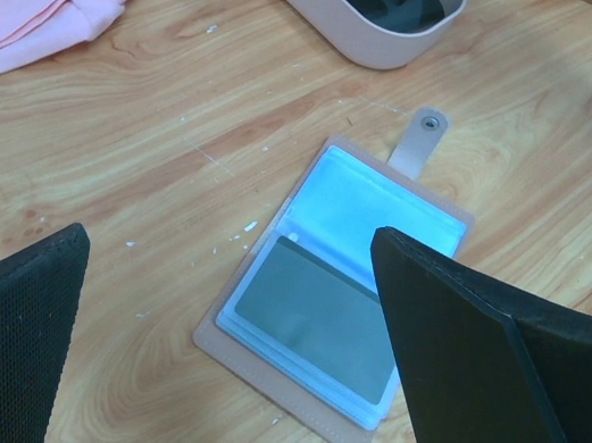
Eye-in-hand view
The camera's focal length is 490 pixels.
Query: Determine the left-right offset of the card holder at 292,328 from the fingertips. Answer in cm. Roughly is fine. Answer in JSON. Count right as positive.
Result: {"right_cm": 3}
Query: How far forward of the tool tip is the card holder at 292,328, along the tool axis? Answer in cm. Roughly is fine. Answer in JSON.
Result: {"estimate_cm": 2}
